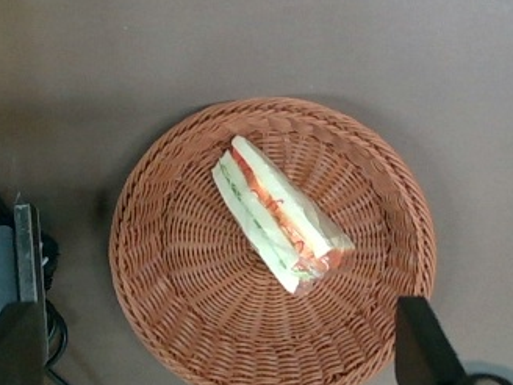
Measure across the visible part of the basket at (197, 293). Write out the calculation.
Actual size ≈ 28.9 cm
Edge pixels: (189, 380), (351, 119)
Size in pixels = √((351 − 189)² + (380 − 119)²) = 307 px
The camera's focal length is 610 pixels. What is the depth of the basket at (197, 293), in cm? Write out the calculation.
Depth = focal length × actual size / size in pixels = 610 × 28.9 / 307 = 57.4 cm
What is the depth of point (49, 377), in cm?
62.6
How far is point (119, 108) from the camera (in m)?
0.58
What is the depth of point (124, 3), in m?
0.56
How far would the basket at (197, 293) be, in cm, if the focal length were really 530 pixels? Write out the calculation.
Depth = focal length × actual size / size in pixels = 530 × 28.9 / 307 = 49.9 cm
